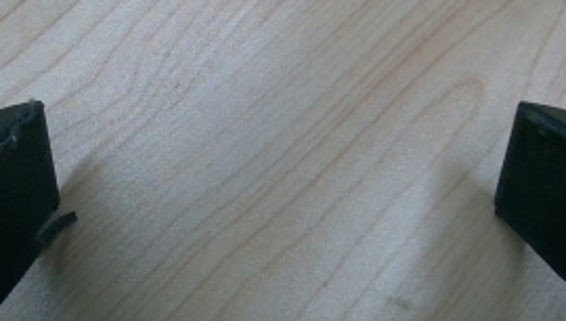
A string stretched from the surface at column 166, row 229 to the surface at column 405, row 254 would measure 48 millimetres.
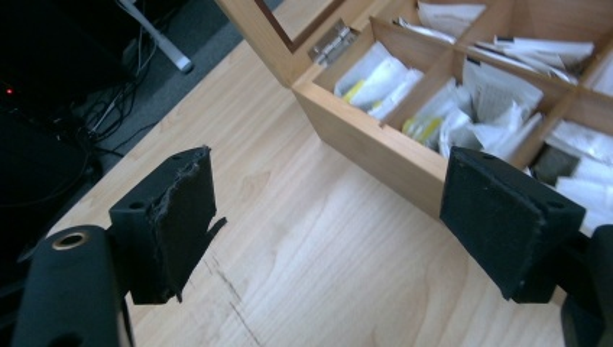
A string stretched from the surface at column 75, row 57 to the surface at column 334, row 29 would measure 1603 millimetres.
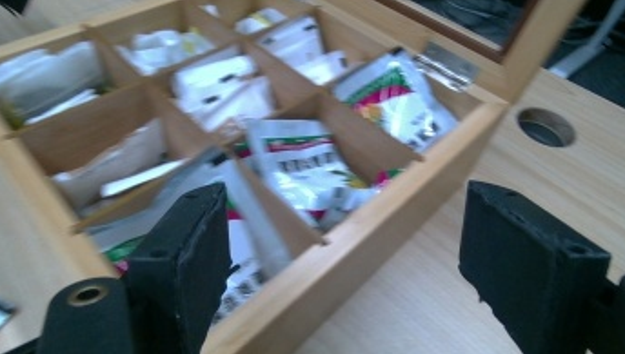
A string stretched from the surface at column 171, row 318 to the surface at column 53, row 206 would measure 125 millimetres.
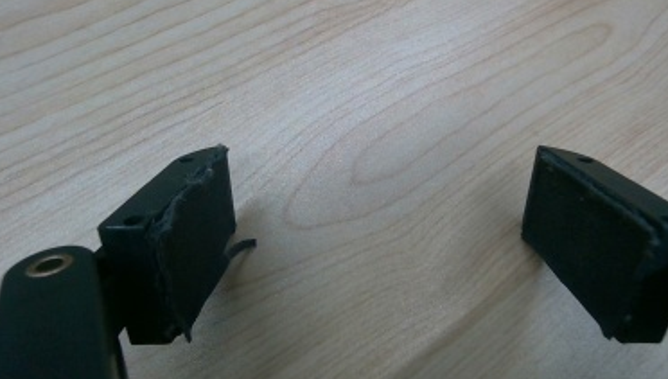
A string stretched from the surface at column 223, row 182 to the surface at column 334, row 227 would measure 32 millimetres.
